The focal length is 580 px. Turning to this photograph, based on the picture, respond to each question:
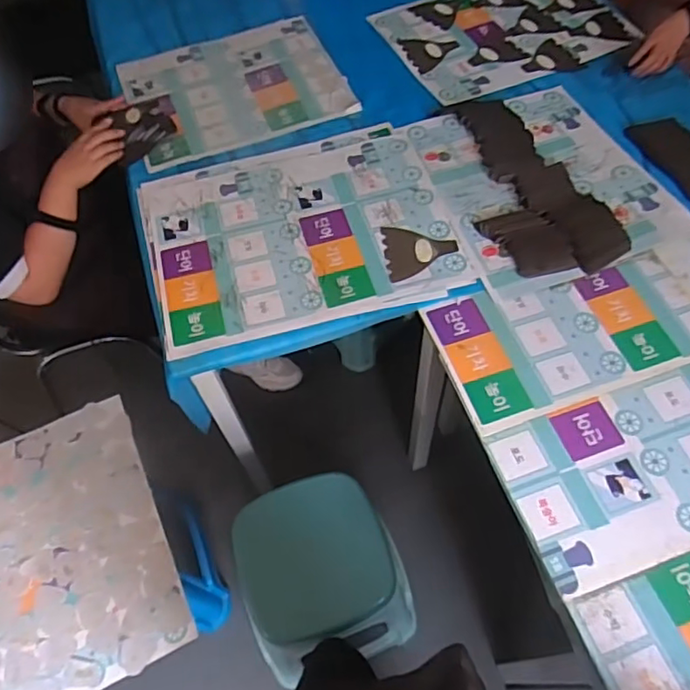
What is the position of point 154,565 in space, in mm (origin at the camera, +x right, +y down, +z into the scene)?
(-347, 401, 1050)

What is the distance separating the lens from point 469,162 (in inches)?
43.23

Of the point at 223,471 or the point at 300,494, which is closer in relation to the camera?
the point at 300,494

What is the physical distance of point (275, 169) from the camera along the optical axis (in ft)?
3.642

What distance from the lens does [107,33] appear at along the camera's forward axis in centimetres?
133.8

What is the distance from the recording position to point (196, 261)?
40.01 inches

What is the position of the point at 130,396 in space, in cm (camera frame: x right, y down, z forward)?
(-53.0, 12.8, 142.9)

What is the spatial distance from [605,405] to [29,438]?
1104mm

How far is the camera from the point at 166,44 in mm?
1324

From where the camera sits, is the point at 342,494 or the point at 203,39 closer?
the point at 342,494

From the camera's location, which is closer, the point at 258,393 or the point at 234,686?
the point at 234,686

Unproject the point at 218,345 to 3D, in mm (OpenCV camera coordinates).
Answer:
(-203, 1, 931)

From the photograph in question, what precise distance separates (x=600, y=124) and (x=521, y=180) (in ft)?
0.719

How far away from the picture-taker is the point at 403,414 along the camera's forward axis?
1.619 meters

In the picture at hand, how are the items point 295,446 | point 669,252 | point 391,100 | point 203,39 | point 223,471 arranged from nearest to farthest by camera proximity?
point 669,252, point 391,100, point 203,39, point 223,471, point 295,446

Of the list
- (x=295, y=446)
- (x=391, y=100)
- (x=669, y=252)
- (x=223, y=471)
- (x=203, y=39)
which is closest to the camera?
(x=669, y=252)

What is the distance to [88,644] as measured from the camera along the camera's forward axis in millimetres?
1000

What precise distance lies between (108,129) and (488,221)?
0.707m

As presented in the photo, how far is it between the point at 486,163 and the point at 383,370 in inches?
27.93

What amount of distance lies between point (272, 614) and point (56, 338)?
790 millimetres

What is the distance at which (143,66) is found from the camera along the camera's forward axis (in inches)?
50.99

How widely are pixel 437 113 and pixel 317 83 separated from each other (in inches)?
10.66

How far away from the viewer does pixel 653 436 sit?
83.4 cm
